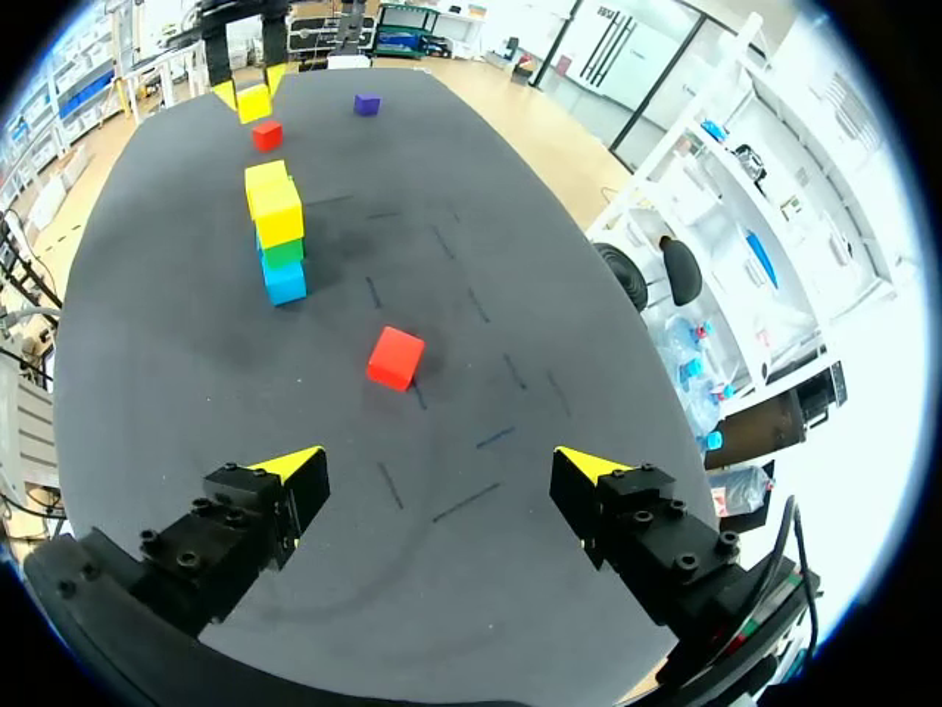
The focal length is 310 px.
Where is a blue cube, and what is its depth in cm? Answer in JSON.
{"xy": [286, 286], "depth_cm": 20.8}
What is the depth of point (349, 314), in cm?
23.7
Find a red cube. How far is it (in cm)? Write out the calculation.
Position in the image: (393, 361)
Endpoints: (374, 351), (415, 367)
Span in pixels = √((415 - 374)² + (367 - 351)²) = 44 px
Physical span ≈ 2.9 cm
Depth = focal length × physical span / span in pixels = 310 × 2.9 / 44 = 20.4 cm
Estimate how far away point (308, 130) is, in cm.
32.7
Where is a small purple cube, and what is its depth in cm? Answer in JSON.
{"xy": [368, 102], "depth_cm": 35.3}
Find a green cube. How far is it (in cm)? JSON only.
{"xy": [286, 254], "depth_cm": 18.7}
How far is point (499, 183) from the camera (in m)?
0.37
